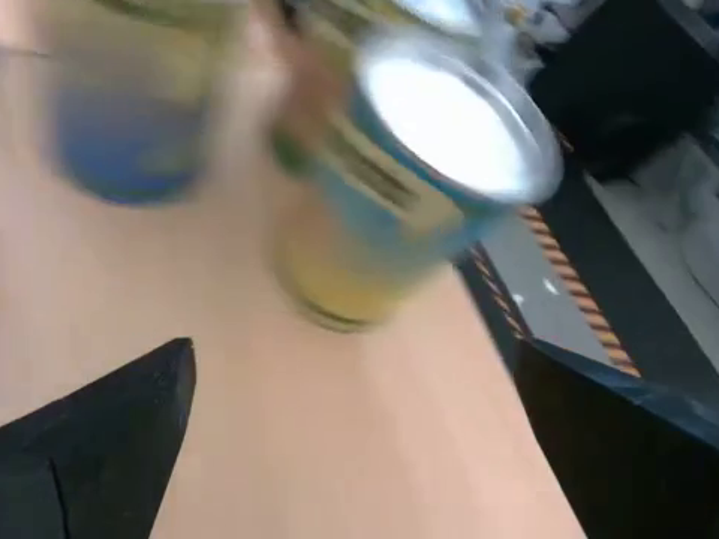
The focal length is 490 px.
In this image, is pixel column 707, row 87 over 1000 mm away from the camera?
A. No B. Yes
B
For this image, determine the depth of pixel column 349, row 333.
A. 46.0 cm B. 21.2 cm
B
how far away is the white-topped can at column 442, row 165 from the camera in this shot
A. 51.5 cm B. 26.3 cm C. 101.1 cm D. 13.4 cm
D
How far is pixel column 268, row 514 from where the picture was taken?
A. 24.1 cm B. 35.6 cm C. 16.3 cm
C
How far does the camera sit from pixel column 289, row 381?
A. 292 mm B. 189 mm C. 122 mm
B
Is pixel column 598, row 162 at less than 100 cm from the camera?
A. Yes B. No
B
